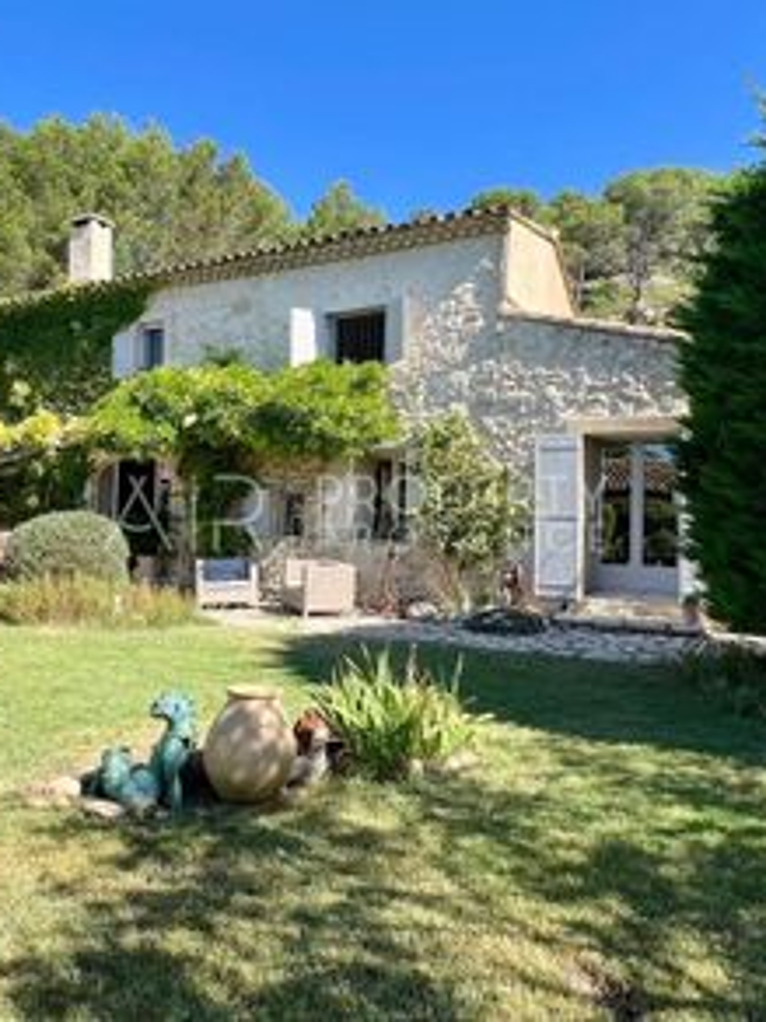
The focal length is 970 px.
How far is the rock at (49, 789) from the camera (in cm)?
475.0
